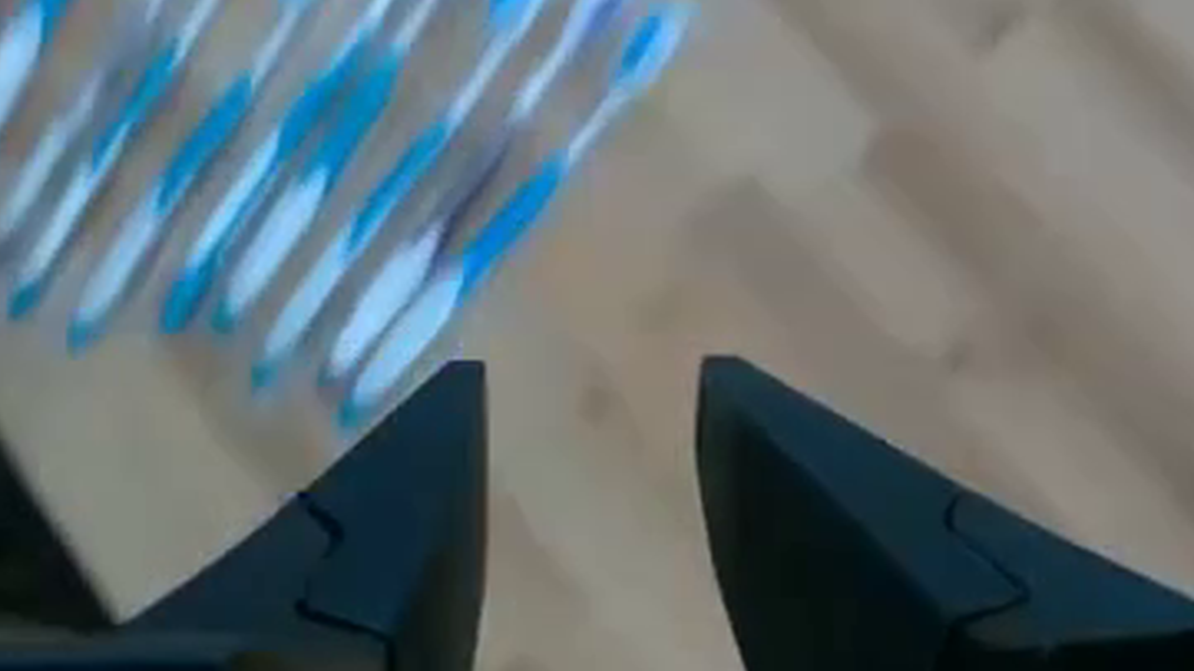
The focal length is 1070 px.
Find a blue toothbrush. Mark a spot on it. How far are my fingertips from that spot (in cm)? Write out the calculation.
Where the fingertips would meet: at (613, 412), depth: about 10.9 cm
Blue toothbrush: at (461, 276), depth: about 37.1 cm
Ahead = object depth - fingertip depth = 37.1 - 10.9 = 26.2 cm
Right of the fingertips: about -2.7 cm
Down from the fingertips: about -0.3 cm
Straight-line distance = sqrt(ahead^2 + right^2 + down^2) = sqrt(26.2^2 + (-2.7)^2 + (-0.3)^2) = 26.3 cm
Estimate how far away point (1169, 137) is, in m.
0.350
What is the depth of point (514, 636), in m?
0.363
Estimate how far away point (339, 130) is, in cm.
38.5
